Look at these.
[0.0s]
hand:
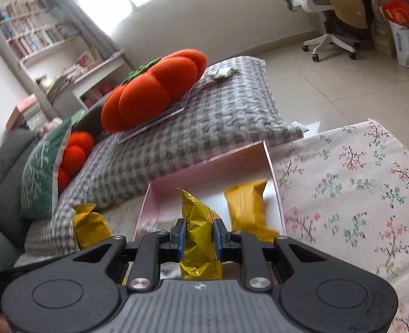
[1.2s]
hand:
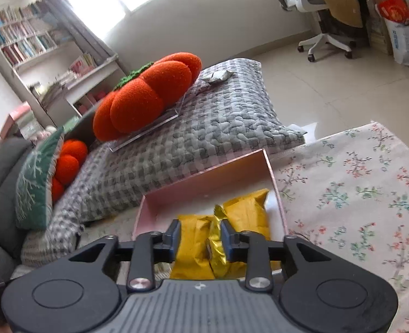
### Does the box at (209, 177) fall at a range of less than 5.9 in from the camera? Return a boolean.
False

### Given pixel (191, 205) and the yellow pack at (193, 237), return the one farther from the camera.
Pixel (191, 205)

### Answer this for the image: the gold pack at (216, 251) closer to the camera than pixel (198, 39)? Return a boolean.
True

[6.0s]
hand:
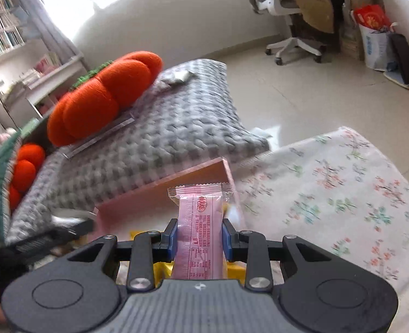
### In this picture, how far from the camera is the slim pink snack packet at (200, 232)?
4.6 in

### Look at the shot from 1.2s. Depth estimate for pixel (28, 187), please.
19.8 in

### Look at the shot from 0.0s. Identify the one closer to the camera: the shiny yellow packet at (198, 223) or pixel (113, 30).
The shiny yellow packet at (198, 223)

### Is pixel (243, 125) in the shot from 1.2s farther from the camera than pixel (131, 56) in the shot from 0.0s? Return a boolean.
False

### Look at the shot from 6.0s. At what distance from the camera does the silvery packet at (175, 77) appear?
20.1 in

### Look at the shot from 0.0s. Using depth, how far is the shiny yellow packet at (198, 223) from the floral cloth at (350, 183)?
10.1 in

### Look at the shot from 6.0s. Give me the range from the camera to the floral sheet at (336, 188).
9.3 in

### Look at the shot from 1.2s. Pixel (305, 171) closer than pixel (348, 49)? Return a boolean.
True

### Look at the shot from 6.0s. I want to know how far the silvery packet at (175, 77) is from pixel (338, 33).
62.9 in

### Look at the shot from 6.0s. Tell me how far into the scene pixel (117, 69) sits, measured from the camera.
15.2 in

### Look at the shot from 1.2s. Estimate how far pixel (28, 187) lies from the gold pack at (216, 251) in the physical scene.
27.0 in

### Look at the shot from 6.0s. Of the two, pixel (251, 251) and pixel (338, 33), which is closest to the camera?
Pixel (251, 251)

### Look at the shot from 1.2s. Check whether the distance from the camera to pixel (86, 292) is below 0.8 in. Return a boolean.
False

